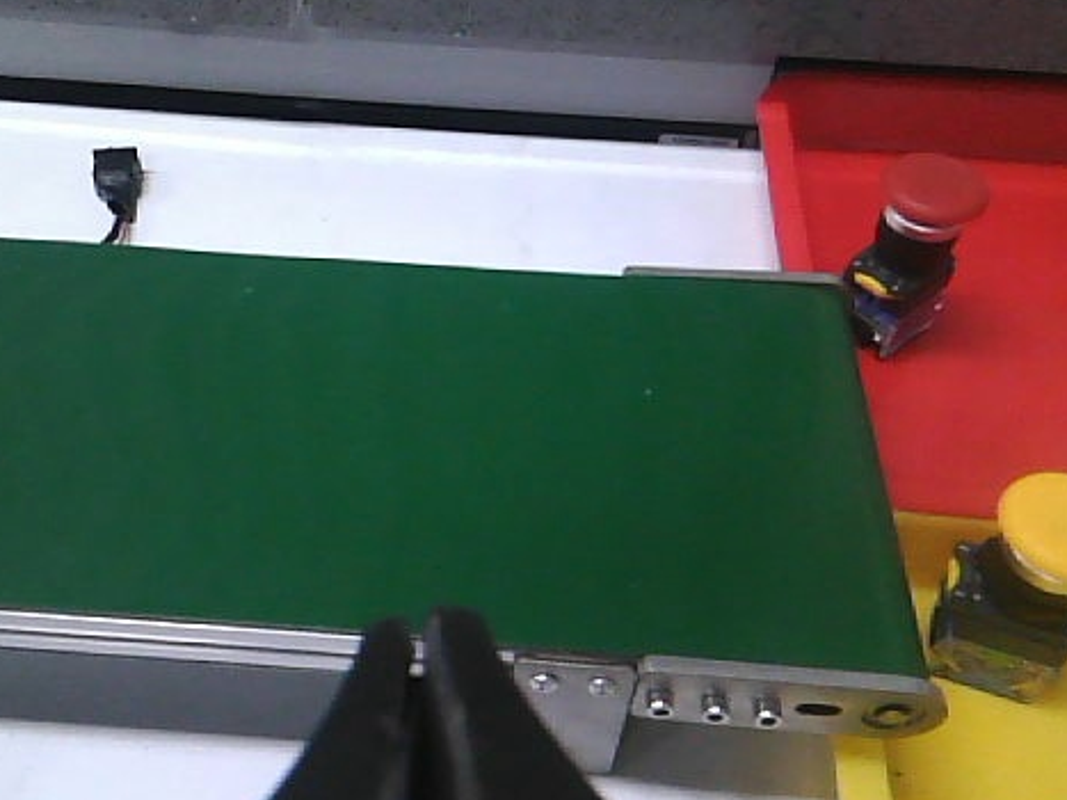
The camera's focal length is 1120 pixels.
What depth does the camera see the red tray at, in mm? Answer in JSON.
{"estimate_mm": 453}
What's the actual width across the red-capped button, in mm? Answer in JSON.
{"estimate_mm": 36}
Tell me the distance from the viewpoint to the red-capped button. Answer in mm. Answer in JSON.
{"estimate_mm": 413}
